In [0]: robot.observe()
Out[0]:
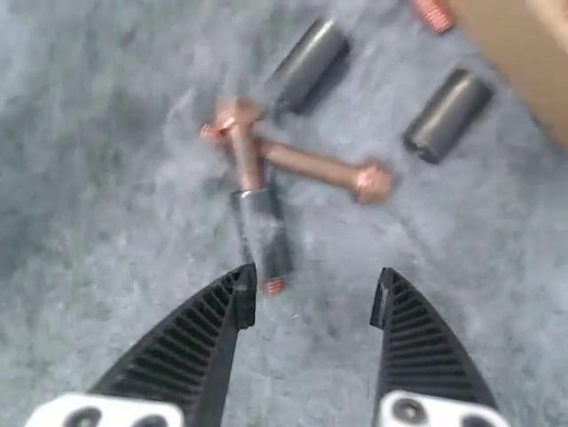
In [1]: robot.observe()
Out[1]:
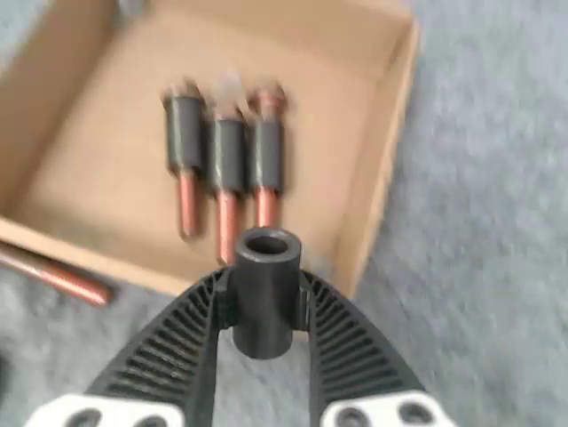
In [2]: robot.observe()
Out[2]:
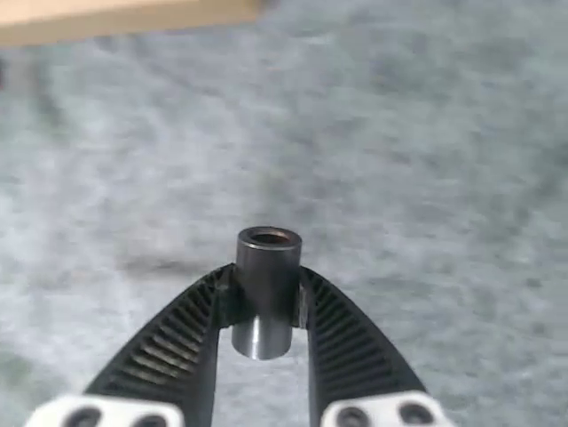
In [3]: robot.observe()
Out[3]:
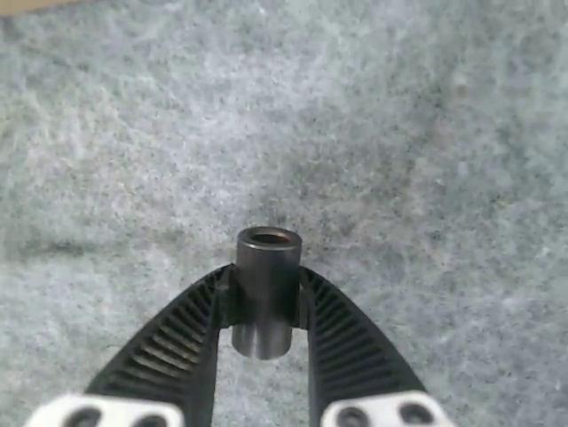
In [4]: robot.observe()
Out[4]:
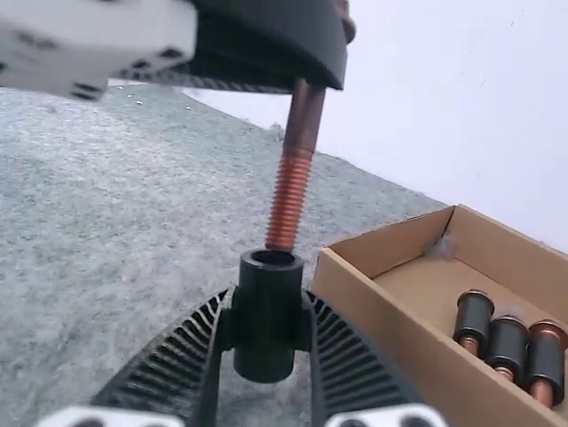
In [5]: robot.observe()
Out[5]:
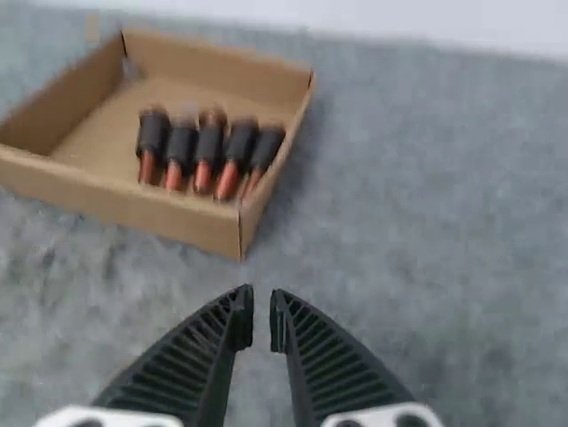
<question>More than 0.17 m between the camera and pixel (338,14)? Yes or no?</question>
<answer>yes</answer>
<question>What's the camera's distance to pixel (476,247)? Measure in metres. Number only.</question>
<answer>0.243</answer>
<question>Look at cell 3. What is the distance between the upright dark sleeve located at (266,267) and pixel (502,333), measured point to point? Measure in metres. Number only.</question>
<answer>0.090</answer>
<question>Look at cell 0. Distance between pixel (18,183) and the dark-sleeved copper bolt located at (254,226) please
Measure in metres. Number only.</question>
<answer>0.097</answer>
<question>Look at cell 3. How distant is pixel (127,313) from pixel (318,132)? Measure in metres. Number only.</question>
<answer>0.095</answer>
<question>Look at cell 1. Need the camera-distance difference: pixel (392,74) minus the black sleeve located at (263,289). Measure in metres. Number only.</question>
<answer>0.103</answer>
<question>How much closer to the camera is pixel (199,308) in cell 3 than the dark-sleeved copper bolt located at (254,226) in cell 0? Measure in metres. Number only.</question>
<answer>0.057</answer>
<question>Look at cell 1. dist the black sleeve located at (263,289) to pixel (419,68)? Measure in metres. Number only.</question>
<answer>0.201</answer>
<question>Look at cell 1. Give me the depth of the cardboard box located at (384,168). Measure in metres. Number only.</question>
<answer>0.175</answer>
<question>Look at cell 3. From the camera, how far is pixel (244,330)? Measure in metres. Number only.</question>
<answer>0.114</answer>
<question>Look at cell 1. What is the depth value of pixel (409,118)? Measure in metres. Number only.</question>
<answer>0.235</answer>
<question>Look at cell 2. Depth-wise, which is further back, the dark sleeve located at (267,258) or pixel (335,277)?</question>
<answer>pixel (335,277)</answer>
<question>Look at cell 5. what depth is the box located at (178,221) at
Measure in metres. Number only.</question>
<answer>0.212</answer>
